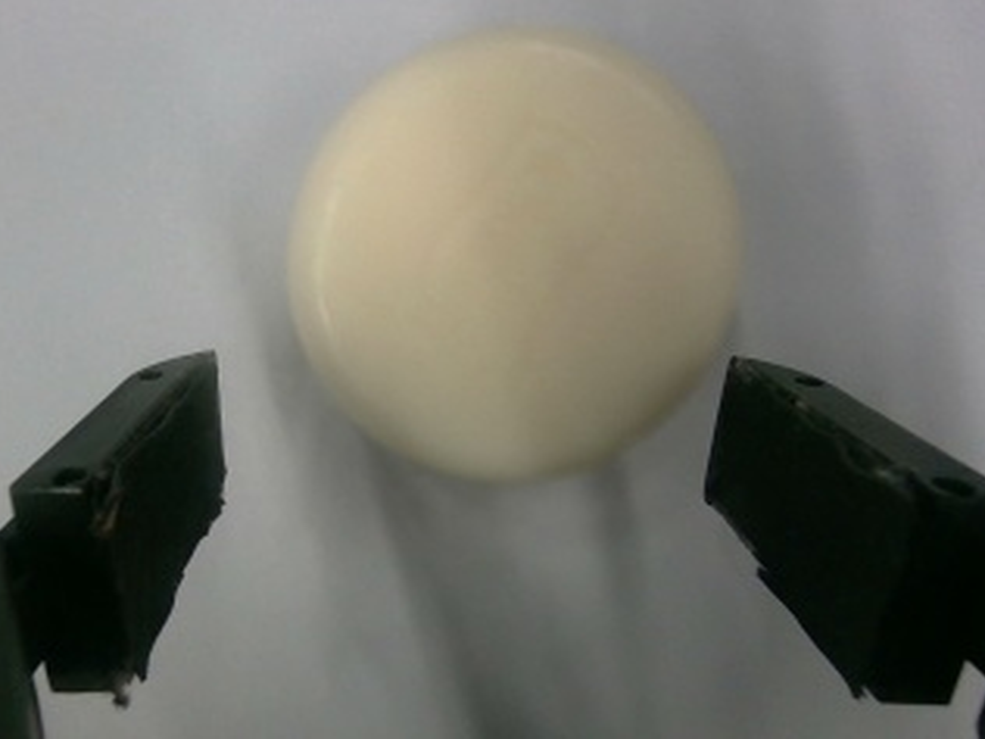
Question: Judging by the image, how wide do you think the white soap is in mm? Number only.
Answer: 63

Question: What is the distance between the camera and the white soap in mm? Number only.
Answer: 91

